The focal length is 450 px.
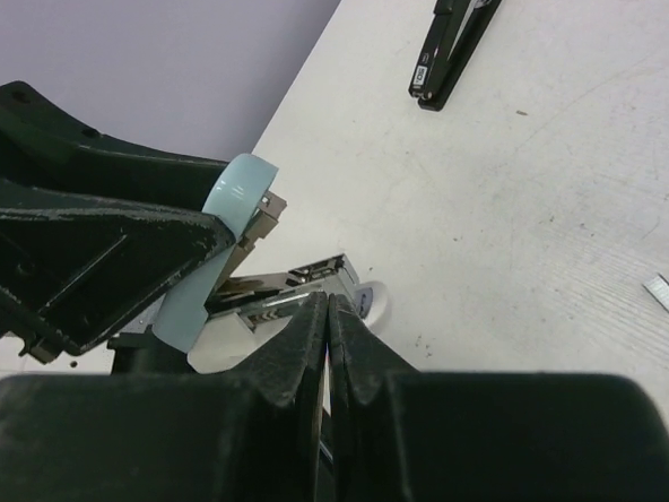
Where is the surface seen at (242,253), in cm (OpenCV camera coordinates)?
(-3.6, 0.1, 17.5)

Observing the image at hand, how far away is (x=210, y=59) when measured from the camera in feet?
2.213

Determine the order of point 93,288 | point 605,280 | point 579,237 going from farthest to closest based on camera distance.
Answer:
1. point 579,237
2. point 605,280
3. point 93,288

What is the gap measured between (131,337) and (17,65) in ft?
1.257

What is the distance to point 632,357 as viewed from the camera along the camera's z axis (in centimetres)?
29.4

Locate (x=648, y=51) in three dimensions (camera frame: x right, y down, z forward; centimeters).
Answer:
(25.0, -15.9, 34.8)

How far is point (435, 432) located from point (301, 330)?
0.076 m

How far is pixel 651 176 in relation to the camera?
32.0 cm

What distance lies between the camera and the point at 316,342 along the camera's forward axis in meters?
0.103

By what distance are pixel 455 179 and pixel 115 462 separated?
433 millimetres

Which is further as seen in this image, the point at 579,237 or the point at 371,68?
the point at 371,68

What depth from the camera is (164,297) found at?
0.619 feet

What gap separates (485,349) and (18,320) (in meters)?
0.315

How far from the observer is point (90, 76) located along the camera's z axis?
23.48 inches

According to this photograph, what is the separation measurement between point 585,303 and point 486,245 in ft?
0.310

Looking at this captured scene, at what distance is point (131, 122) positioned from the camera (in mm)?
651

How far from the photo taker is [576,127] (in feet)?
1.207

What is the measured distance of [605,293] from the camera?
31.6 cm

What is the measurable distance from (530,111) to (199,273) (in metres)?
0.352

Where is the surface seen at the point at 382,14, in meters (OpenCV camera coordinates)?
(0.065, -0.320, 0.594)

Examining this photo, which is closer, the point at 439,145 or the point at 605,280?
the point at 605,280

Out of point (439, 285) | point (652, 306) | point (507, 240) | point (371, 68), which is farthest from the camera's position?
point (371, 68)

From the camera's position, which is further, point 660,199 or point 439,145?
point 439,145
